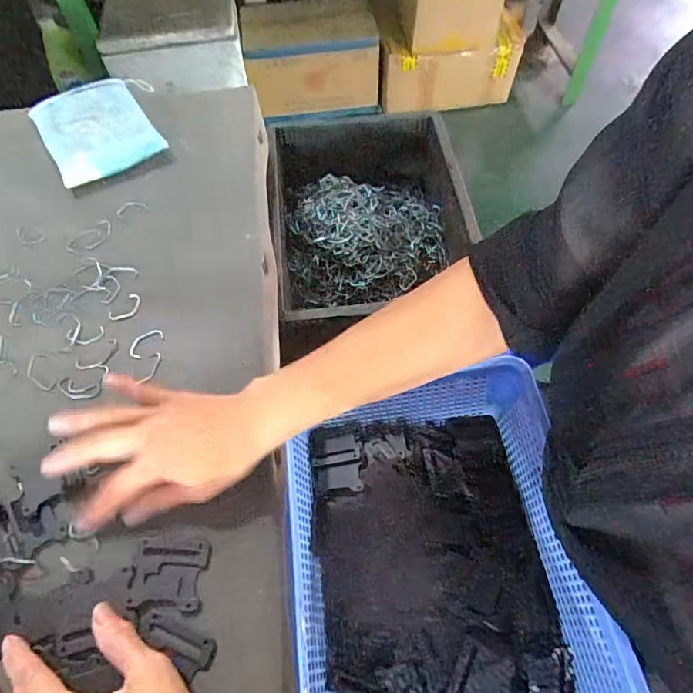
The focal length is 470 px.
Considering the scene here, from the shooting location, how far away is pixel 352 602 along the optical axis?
0.403 metres

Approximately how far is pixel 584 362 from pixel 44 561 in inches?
15.07

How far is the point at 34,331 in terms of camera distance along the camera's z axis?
1.421ft

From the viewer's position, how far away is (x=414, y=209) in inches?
27.41

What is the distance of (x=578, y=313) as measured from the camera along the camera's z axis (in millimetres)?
276

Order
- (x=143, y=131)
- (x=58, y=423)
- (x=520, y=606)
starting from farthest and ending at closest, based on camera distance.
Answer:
(x=143, y=131), (x=520, y=606), (x=58, y=423)

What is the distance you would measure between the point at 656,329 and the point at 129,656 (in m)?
0.345

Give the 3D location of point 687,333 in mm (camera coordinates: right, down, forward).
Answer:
(147, -6, 202)

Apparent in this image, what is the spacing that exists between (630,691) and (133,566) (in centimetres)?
34.6

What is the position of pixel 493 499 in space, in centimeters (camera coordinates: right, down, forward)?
(13.7, 14.2, 43.9)

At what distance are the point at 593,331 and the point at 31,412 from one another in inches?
16.81

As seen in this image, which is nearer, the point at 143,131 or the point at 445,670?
the point at 445,670

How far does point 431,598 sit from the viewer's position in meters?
0.400

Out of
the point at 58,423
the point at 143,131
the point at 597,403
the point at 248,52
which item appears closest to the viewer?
the point at 597,403

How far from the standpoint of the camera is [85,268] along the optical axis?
0.469 meters

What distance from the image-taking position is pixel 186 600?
31.8cm

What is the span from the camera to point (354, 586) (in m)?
0.409

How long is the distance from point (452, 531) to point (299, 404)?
19.9 centimetres

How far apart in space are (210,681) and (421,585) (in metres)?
0.187

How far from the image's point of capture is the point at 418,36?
157.1cm

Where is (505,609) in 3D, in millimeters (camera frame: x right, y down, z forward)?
(133, 220, 393)

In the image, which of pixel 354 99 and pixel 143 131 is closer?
pixel 143 131

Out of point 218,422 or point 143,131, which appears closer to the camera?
point 218,422
